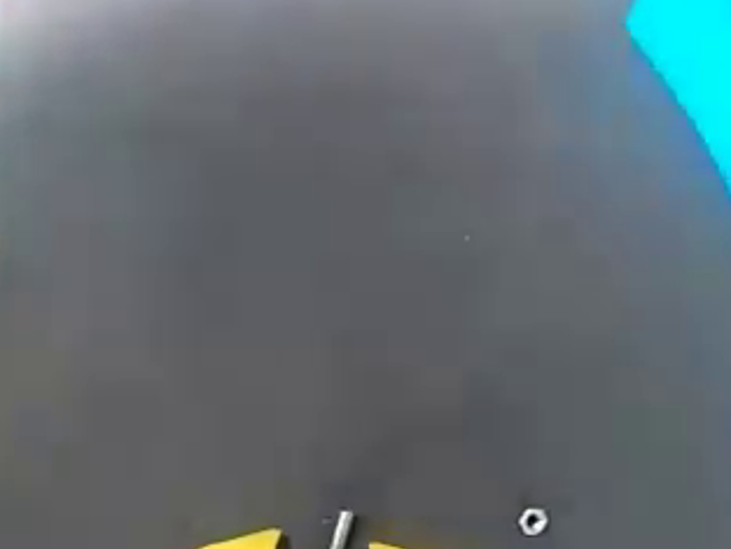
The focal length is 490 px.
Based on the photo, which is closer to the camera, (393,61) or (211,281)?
(211,281)

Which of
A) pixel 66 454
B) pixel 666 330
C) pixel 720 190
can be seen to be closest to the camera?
pixel 66 454

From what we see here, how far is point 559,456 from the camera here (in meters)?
0.132

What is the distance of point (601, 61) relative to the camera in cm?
18.5

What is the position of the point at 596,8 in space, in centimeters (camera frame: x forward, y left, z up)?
(20.0, -11.5, 13.2)

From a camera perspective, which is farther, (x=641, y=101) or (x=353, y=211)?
(x=641, y=101)

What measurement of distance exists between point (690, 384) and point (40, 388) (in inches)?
8.48

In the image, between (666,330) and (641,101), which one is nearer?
(666,330)

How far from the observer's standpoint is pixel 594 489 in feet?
0.421

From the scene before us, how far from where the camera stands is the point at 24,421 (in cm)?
12.7

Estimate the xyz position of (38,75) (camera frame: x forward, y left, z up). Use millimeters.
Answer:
(174, 145, 93)

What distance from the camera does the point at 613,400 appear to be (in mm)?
138

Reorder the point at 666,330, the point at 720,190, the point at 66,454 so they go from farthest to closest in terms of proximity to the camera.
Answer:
the point at 720,190 → the point at 666,330 → the point at 66,454

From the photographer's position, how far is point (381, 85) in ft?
0.566

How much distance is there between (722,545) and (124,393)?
208 mm

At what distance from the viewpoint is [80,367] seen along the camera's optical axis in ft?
0.440

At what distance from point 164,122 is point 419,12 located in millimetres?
113

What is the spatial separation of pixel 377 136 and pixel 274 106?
0.039 m

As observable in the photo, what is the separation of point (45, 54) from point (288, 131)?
0.439ft

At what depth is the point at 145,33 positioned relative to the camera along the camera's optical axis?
18.1 centimetres

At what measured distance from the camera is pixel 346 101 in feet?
0.555

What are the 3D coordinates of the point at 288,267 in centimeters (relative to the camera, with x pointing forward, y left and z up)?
(14.8, 2.3, 0.2)
